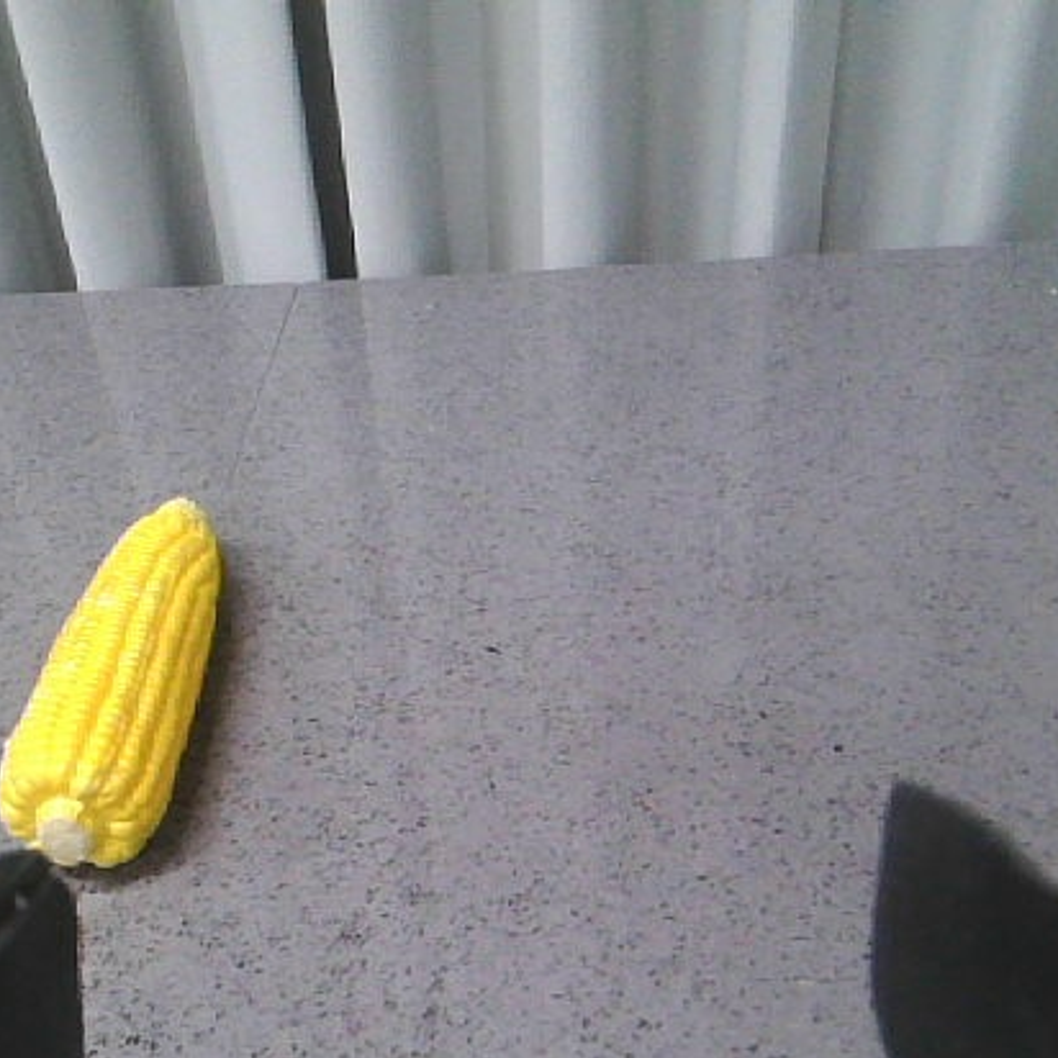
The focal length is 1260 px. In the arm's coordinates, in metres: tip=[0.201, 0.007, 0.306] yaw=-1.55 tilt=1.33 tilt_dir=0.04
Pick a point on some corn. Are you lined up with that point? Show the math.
Corn: at (93, 751)
Spot straight below the gripper: below the picture
Error right in the picture ≈ -0.124 m
Error up in the picture ≈ 0.198 m
Picture right, in the arm's axes = (cos(yaw), sin(yaw)) = (cos(-1.55), sin(-1.55)) = (0.021, -1.000)
Picture up, in the arm's axes = (-sin(yaw), cos(yaw)) = (1.000, 0.021)
Move = error right * picture right + error up * picture up = -0.124 * (0.021, -1.000) + 0.198 * (1.000, 0.021) = (0.195, 0.128) m
New position = tip + move = (0.201, 0.007) + (0.195, 0.128) = (0.396, 0.135) m
Distance to move = sqrt(0.195^2 + 0.128^2) = 0.233 m
Lined up (within 0.02 m)? 0.233 >= 0.02, so no
